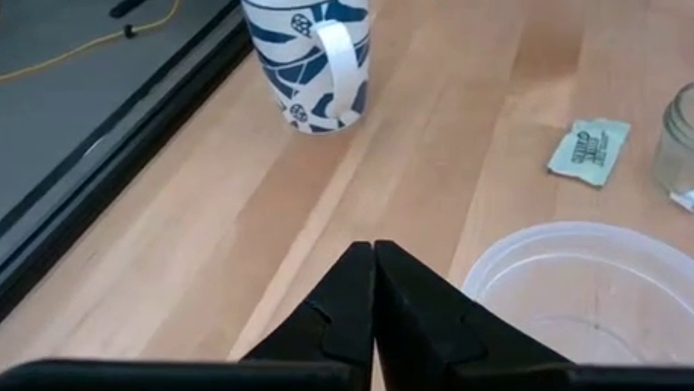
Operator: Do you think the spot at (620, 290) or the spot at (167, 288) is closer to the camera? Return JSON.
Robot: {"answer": "spot at (620, 290)"}
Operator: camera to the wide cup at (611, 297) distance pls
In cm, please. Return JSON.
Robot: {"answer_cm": 23.9}
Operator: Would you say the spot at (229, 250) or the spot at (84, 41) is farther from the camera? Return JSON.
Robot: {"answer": "spot at (84, 41)"}
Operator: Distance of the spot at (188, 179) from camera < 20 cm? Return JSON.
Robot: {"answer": false}
